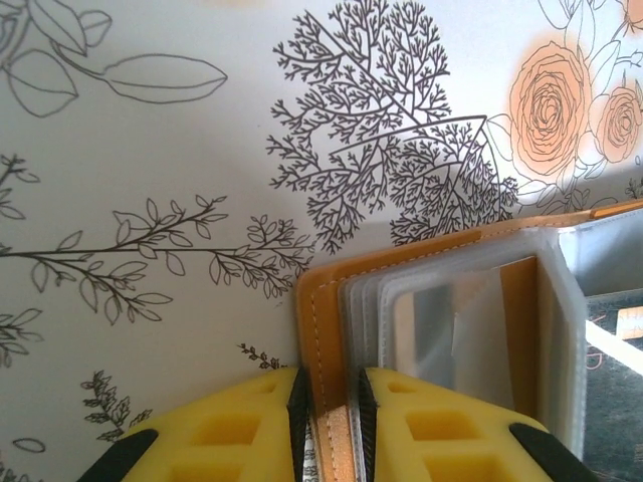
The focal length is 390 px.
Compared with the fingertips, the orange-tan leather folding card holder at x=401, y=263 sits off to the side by 1.7 centimetres to the right.
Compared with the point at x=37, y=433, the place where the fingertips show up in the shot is higher.
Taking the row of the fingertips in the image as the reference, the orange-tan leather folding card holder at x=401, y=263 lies above it.
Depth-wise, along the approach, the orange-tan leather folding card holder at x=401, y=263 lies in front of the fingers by 1.8 centimetres.
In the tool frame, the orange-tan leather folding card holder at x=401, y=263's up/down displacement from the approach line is 2.3 centimetres up.
